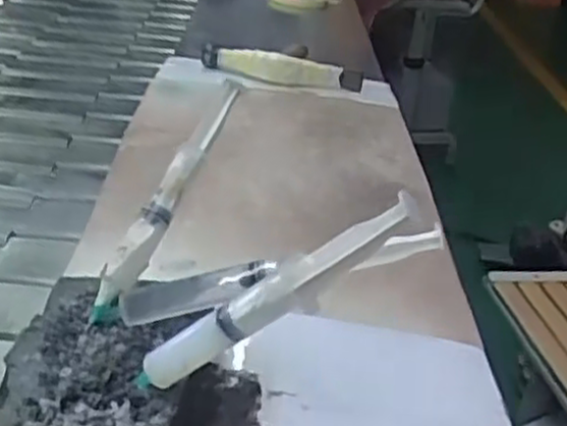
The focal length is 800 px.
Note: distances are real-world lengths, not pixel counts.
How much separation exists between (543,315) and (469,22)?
171.8 centimetres

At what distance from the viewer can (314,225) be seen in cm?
54.9

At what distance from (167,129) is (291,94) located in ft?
0.567

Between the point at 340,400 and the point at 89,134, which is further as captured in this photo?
the point at 89,134

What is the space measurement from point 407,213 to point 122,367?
0.150 m

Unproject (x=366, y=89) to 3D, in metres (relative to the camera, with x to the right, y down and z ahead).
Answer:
(0.089, -0.131, 0.850)

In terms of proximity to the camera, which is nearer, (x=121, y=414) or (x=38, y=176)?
(x=121, y=414)

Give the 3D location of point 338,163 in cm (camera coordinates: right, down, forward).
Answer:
(4.5, -4.0, 65.0)

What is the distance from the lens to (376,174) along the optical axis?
63.2 centimetres

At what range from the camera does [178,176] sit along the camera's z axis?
0.404m

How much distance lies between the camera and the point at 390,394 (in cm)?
41.1

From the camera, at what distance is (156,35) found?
1.189 metres

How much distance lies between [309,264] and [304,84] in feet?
1.779

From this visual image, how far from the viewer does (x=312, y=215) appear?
0.558 meters

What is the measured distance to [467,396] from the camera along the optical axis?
0.419 meters

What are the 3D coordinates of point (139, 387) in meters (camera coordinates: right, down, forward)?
(-0.061, 0.075, 0.341)

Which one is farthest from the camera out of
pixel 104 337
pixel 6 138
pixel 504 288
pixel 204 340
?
pixel 504 288

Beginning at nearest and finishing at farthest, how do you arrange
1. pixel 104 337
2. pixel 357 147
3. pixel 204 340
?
1. pixel 204 340
2. pixel 104 337
3. pixel 357 147

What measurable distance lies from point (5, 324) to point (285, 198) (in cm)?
20.6

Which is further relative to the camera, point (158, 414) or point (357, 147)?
point (357, 147)

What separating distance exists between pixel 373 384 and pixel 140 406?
0.134 meters

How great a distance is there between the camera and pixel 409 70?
2511 mm

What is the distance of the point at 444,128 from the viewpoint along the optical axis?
2.799 metres
